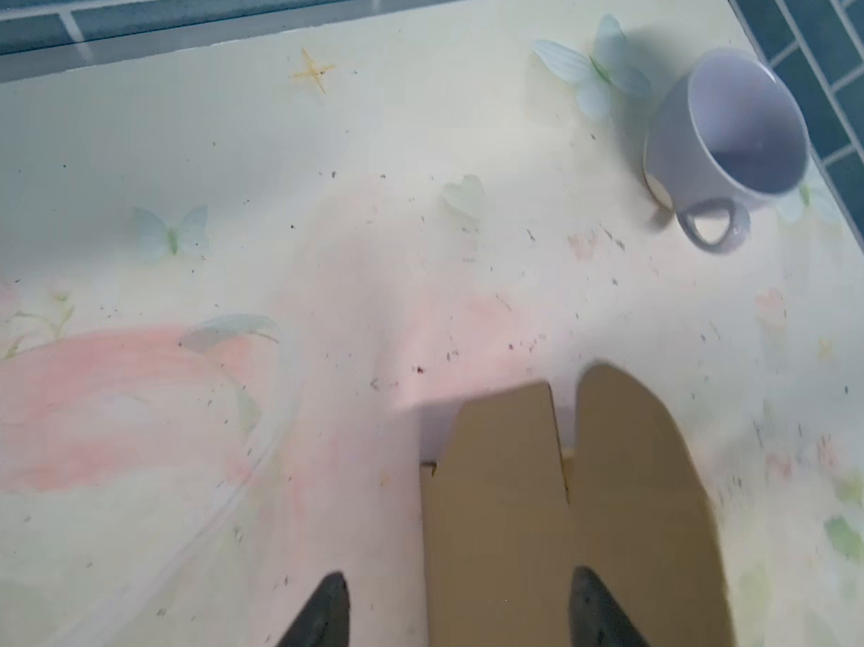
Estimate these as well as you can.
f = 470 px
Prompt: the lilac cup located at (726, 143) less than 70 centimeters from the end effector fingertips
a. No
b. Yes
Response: b. Yes

